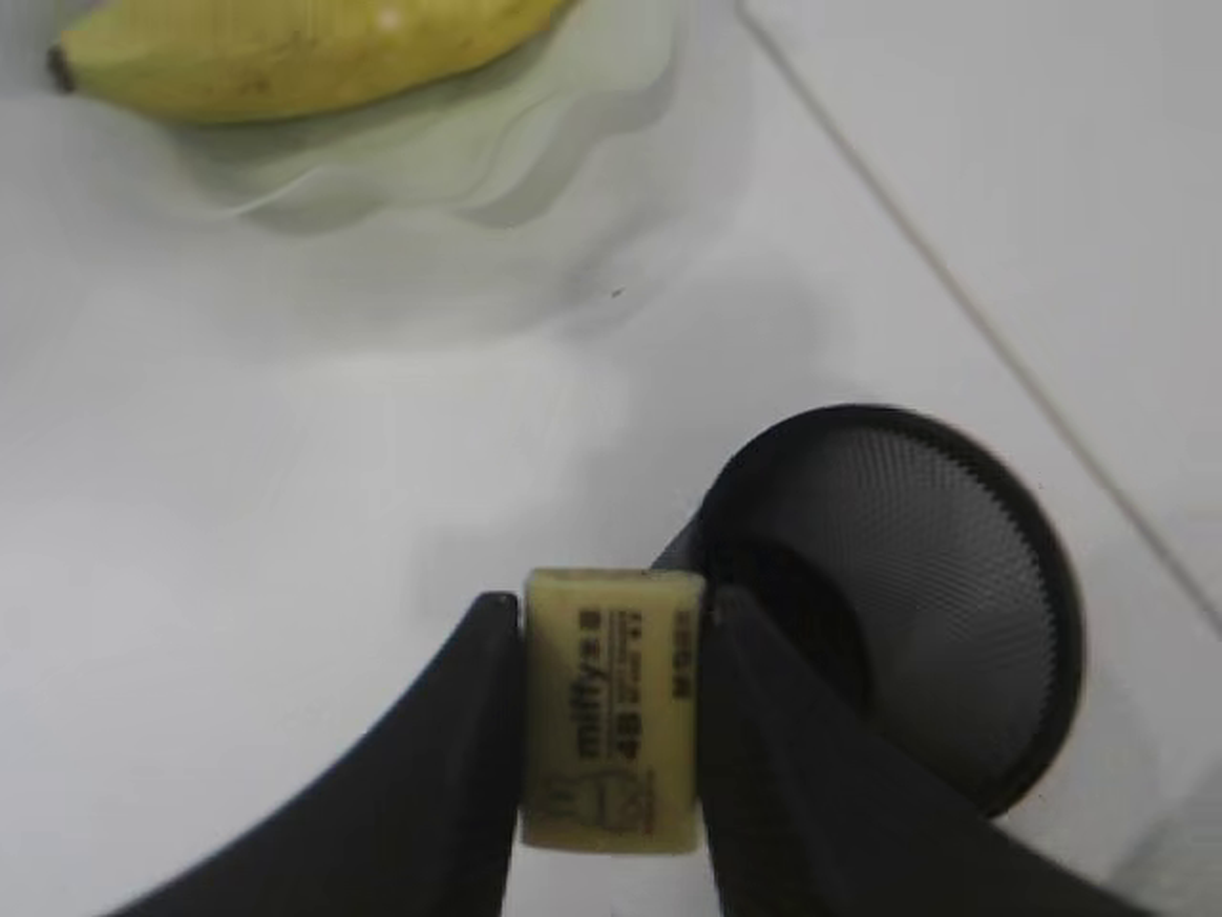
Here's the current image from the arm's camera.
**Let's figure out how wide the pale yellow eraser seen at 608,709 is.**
Around 2.0 cm across.

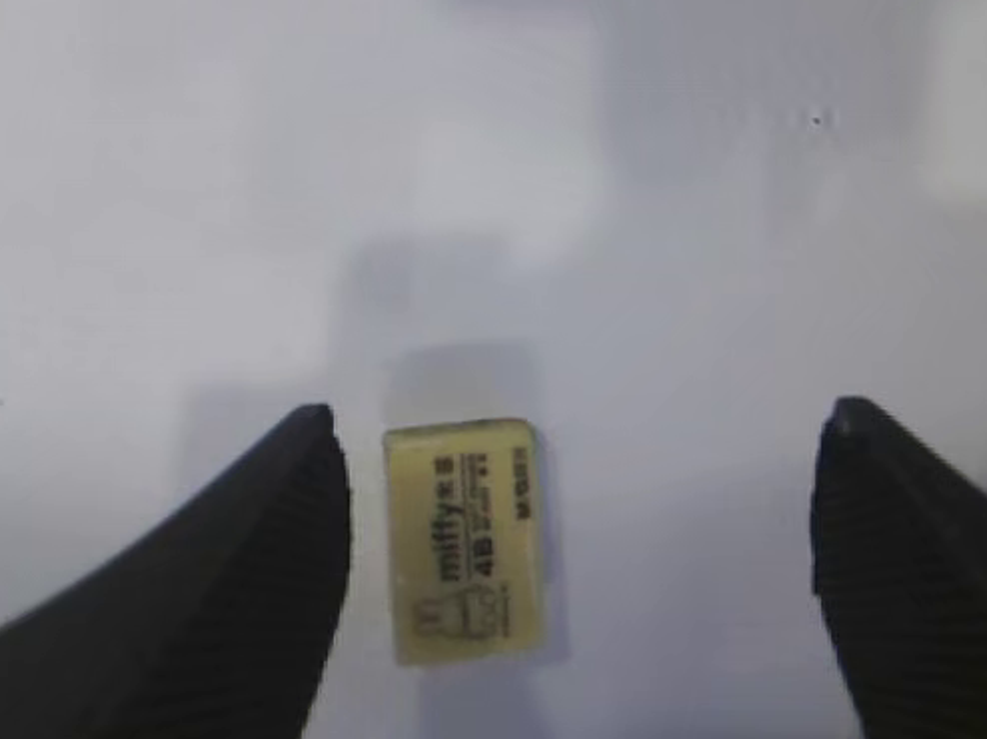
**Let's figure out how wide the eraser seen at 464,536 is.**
Around 2.2 cm across.

